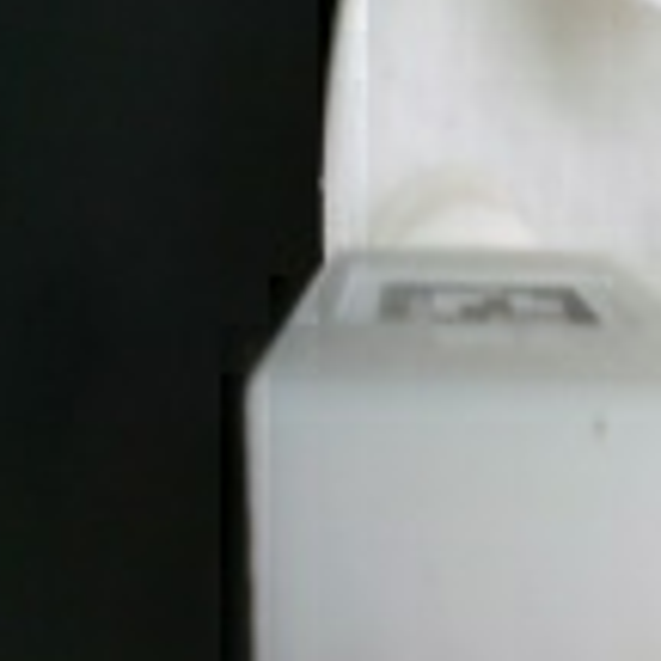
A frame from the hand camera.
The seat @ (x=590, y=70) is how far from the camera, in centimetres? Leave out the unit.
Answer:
15.5
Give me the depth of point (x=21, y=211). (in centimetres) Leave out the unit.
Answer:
16.6
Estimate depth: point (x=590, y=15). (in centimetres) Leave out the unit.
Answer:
15.7
